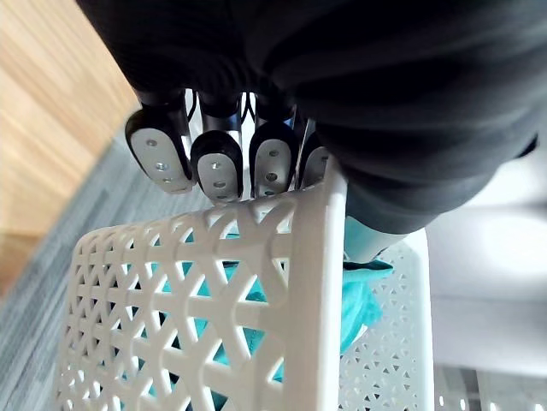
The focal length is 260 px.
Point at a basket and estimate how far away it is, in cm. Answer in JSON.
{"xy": [145, 337], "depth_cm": 11.0}
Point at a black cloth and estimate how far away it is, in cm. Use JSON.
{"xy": [424, 93], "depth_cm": 4.7}
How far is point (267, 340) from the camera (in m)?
0.07
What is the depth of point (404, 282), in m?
0.23
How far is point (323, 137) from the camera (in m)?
0.07
